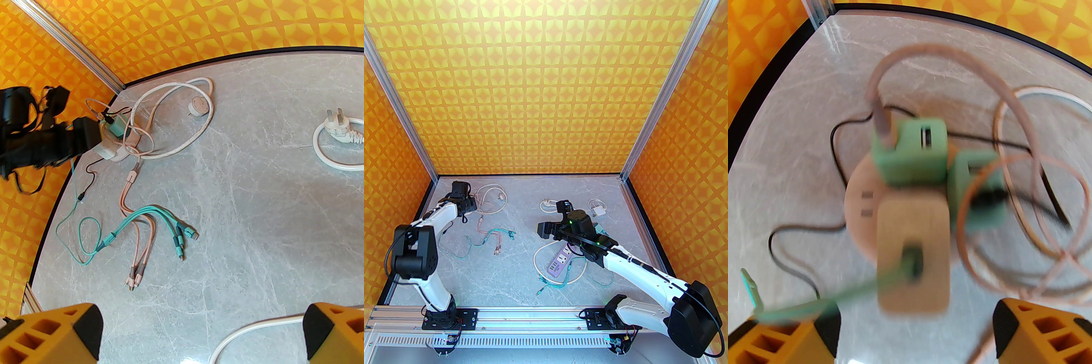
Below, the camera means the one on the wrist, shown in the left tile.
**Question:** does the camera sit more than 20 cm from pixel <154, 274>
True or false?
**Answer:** True

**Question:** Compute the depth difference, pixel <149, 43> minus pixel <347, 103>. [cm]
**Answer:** 28.7 cm

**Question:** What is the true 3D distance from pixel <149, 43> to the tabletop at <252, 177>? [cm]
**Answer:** 48.4 cm

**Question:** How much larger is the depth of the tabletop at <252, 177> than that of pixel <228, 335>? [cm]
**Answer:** 8.6 cm

